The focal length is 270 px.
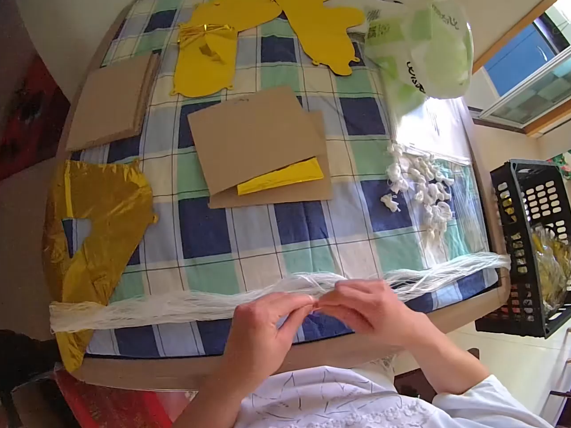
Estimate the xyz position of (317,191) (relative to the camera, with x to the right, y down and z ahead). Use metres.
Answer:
(0.050, -0.036, 0.424)

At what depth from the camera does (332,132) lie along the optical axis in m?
0.46

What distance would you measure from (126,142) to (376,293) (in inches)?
17.80

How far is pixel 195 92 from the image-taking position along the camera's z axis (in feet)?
1.46

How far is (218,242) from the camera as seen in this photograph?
391mm

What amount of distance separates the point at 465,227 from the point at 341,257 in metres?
0.27

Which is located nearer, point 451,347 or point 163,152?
point 451,347

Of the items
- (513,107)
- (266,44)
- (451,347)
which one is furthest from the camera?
(513,107)

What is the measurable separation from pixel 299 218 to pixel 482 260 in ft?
1.21

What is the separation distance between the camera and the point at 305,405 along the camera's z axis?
0.28 meters

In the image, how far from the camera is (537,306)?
39.8cm

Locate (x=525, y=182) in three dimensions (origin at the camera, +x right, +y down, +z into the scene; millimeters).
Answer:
(753, -119, 620)

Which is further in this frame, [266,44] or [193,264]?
[266,44]

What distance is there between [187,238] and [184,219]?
2.8 centimetres

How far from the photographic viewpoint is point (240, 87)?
45.7 cm

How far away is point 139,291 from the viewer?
13.89 inches

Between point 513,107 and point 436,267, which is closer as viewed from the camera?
point 436,267

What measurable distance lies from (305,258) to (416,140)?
0.31 meters

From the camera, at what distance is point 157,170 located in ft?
1.31

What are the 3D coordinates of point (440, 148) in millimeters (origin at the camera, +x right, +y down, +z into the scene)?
(307, -139, 480)

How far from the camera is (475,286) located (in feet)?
1.35

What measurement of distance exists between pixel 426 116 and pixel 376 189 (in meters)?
0.23

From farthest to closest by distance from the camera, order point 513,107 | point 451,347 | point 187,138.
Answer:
point 513,107 → point 187,138 → point 451,347
